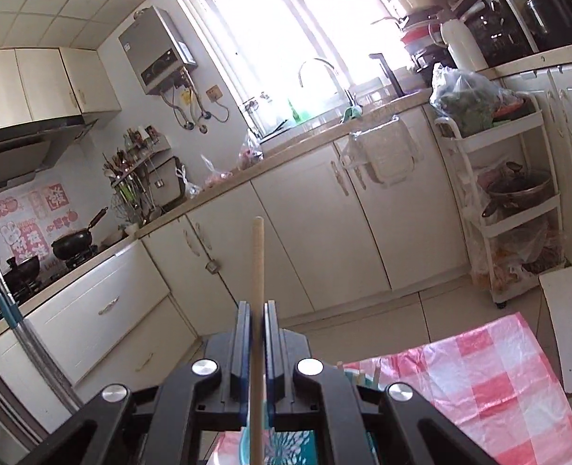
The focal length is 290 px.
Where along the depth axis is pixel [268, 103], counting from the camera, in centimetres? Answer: 160.1 centimetres
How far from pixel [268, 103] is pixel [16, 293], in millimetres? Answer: 1685 millimetres
